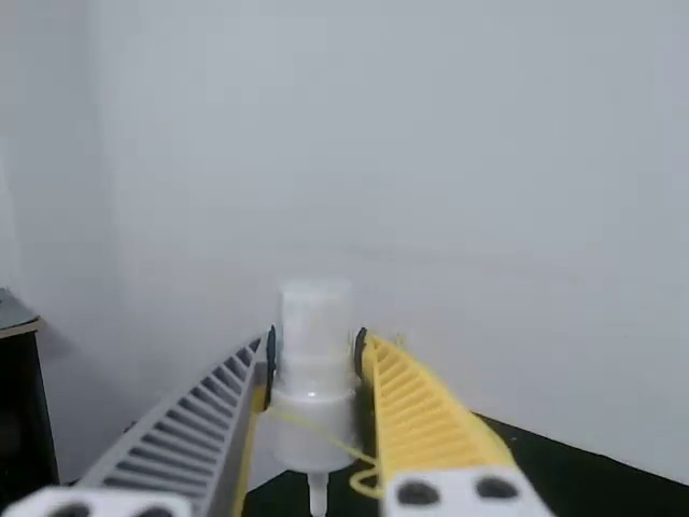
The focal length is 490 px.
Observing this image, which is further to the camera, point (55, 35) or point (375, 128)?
point (55, 35)

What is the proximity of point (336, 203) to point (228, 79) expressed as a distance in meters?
0.212

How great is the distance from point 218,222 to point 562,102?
0.439 metres

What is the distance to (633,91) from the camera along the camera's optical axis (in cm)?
35.7

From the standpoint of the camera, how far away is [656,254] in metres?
0.368

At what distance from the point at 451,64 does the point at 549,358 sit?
275mm

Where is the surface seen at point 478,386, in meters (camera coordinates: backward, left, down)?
(-0.483, -0.143, 0.130)

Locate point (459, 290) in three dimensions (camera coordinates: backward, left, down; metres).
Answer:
(-0.476, -0.123, 0.036)

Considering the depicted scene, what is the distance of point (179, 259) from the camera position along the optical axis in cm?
72.7

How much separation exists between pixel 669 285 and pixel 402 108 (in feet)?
0.885

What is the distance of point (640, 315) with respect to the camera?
0.382m

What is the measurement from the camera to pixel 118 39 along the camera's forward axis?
0.704 metres

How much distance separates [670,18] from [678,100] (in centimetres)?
5.6

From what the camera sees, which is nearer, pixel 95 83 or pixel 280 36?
pixel 280 36

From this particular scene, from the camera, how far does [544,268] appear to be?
42.3 centimetres

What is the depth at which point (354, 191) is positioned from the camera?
52.5 cm

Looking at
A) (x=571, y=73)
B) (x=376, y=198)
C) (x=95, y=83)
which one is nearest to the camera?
(x=571, y=73)

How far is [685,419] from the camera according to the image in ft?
1.234

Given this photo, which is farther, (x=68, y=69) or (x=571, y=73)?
(x=68, y=69)

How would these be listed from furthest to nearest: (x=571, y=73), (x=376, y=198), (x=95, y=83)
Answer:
(x=95, y=83) → (x=376, y=198) → (x=571, y=73)

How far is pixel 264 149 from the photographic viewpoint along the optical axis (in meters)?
0.589

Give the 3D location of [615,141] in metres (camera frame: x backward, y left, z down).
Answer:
(-0.372, -0.213, -0.084)

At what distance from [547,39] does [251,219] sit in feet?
1.252
